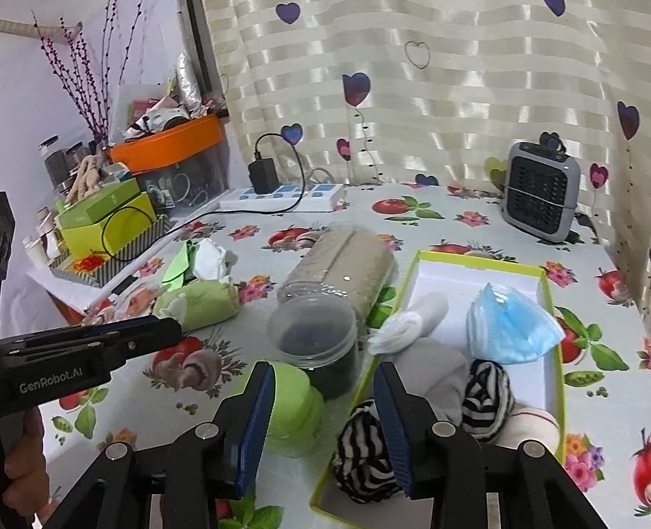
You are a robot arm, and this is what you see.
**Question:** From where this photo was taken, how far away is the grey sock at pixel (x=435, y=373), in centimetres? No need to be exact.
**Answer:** about 17cm

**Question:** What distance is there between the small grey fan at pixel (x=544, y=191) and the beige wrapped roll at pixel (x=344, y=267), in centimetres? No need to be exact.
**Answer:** about 31cm

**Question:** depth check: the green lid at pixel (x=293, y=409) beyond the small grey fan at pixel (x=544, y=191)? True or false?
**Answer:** false

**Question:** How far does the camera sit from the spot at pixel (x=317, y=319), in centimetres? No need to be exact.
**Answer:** about 24cm

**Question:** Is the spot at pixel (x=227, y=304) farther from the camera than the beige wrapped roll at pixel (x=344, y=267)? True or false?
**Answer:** true

